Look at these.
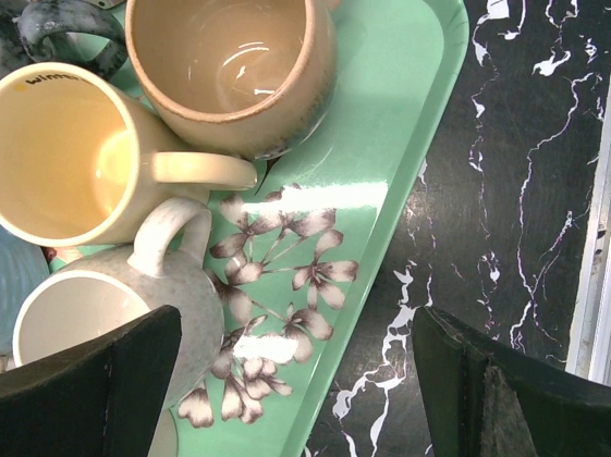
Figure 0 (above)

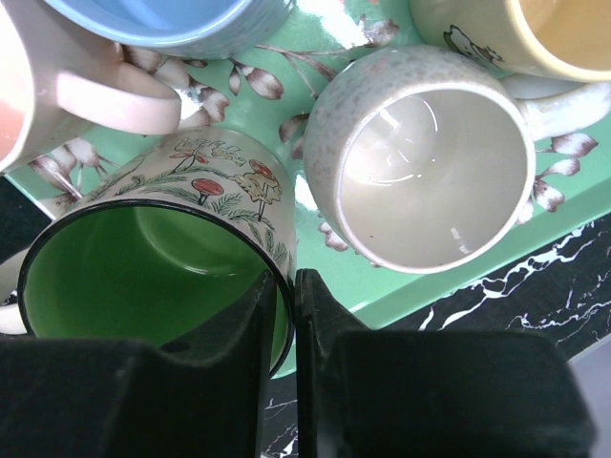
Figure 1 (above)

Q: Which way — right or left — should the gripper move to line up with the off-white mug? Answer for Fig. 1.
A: right
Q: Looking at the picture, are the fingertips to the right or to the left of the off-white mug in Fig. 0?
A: right
